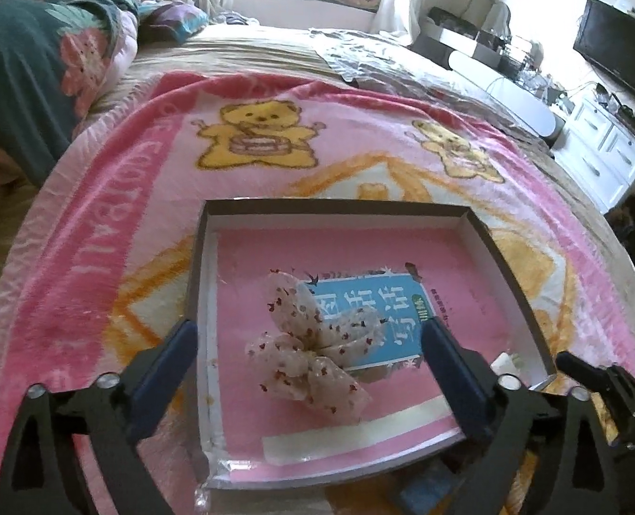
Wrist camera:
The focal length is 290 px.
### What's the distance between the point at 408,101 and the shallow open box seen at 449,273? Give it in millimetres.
483 mm

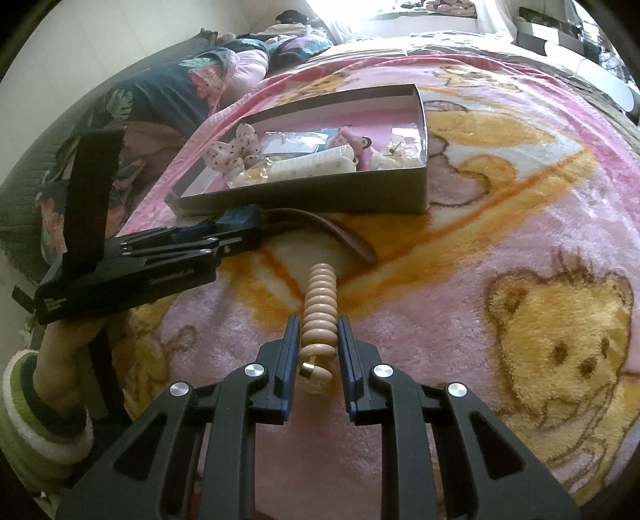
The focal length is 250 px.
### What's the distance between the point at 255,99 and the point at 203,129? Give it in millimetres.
174 mm

